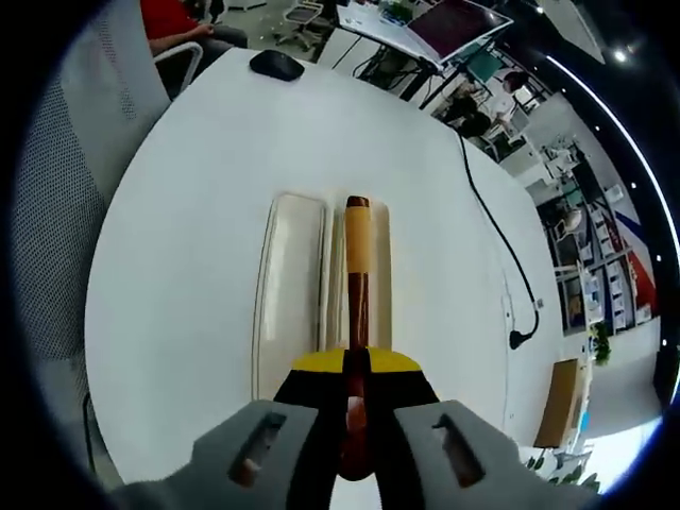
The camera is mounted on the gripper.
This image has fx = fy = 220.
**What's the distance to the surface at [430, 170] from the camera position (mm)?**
Roughly 360 mm.

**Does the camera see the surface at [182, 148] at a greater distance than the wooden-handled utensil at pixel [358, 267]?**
yes

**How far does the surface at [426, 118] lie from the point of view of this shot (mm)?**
It's about 458 mm away.

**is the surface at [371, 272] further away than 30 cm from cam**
no

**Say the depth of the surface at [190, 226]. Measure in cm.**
I'd say 16.1 cm.

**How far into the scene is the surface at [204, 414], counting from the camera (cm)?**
The surface at [204, 414] sits about 11.1 cm away.

